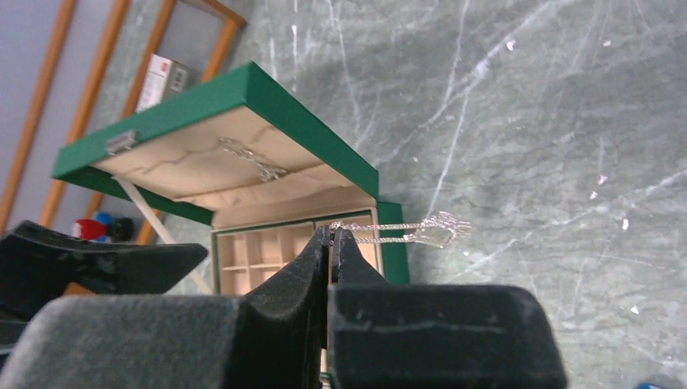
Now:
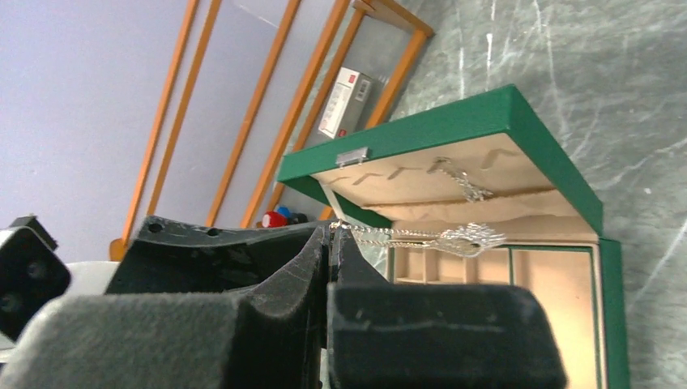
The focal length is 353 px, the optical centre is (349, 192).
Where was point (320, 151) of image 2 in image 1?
[95, 140]
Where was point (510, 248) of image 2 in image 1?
[314, 221]
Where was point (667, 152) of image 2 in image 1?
[425, 127]
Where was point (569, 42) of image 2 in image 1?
[355, 35]
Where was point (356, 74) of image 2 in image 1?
[169, 62]
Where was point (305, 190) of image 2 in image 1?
[97, 186]
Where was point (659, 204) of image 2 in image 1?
[423, 169]
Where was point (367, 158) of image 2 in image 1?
[136, 141]
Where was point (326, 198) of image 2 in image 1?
[126, 193]
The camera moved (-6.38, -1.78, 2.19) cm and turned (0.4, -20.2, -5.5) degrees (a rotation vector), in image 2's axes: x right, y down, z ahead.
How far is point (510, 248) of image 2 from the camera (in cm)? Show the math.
Same point in image 1: (314, 221)
Lens distortion: small
With the camera's turn undone = (314, 221) rotated by (-0.4, 20.2, 5.5) degrees = (437, 227)
Parallax in x = 437 - 510 = -73 px
Pixels from centre = 437 - 349 = 88 px
Depth = (focal length · move right - pixels from centre · move ahead) / parallax = (353 · (-6.38) - 88 · 2.19) / (-73) = (-2252.14 - 192.72) / (-73) = -2444.86 / (-73) = 33.5 cm
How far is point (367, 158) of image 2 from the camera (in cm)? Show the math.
Same point in image 1: (136, 141)
Lens distortion: small
With the camera's turn undone = (136, 141) rotated by (-0.4, 20.2, 5.5) degrees = (286, 138)
Parallax in x = 286 - 367 = -81 px
Pixels from centre = 286 - 349 = -63 px
Depth = (focal length · move right - pixels from centre · move ahead) / parallax = (353 · (-6.38) - (-63) · 2.19) / (-81) = (-2252.14 - (-137.97)) / (-81) = -2114.17 / (-81) = 26.1 cm
